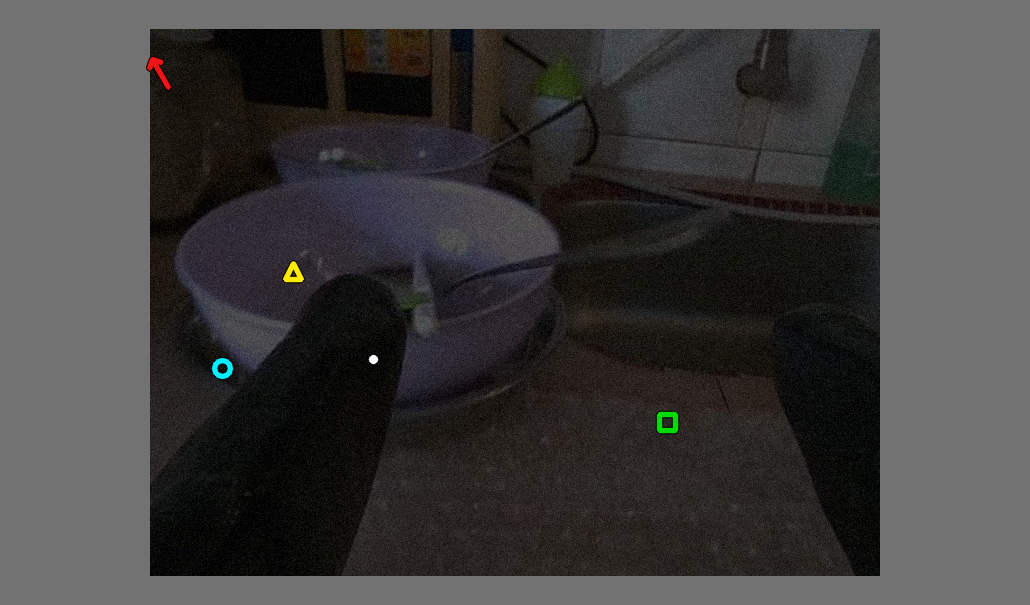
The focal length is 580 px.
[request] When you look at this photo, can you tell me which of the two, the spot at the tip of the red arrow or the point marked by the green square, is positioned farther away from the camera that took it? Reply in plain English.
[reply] Ranking the spot at the tip of the red arrow and the point marked by the green square by depth, the farther comes out as the spot at the tip of the red arrow.
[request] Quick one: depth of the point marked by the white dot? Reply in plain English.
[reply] The point marked by the white dot sits 0.085 metres from the camera.
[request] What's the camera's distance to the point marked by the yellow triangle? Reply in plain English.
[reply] Measured from the camera, the point marked by the yellow triangle is 0.270 metres away.
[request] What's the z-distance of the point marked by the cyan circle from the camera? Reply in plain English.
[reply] The point marked by the cyan circle sits 0.234 metres from the camera.
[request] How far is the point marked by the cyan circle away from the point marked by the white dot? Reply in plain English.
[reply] The distance separating the point marked by the cyan circle and the point marked by the white dot is roughly 0.177 metres.
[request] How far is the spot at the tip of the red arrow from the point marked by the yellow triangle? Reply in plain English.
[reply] The vector from the spot at the tip of the red arrow to the point marked by the yellow triangle has a length of 0.196 metres.
